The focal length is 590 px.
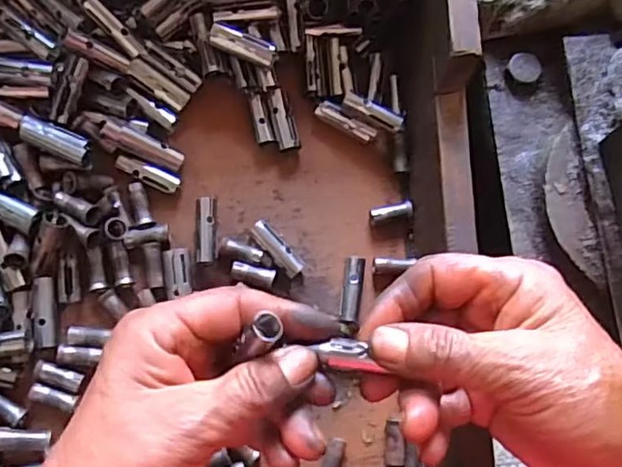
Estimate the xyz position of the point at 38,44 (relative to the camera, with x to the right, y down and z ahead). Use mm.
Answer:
(-143, -99, 311)

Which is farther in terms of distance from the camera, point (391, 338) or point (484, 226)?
point (484, 226)

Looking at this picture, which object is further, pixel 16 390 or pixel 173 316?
pixel 16 390

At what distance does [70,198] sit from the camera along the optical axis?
0.32 meters

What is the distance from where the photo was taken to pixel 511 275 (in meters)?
0.24

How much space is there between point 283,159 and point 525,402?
0.658ft

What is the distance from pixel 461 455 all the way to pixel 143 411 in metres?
0.17

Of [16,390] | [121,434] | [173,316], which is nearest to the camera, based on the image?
[121,434]

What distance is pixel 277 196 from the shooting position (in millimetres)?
351

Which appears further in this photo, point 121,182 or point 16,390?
point 121,182

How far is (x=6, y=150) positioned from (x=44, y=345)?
10.3cm

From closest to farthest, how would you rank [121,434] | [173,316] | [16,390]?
[121,434] < [173,316] < [16,390]

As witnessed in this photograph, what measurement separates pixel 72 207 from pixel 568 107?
0.28 m

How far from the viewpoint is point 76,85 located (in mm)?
321

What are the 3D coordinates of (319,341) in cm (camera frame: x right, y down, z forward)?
(0.4, 4.5, 24.7)

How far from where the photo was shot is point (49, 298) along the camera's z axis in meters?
0.31

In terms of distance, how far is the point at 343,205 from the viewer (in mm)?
358

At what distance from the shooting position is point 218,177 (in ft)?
1.14

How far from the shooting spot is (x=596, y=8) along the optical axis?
1.067ft

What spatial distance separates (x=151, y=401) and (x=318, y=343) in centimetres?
7.1

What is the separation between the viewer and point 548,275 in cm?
23.8

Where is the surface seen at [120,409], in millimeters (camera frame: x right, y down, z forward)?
(-68, 62, 210)

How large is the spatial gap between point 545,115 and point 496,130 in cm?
2.9
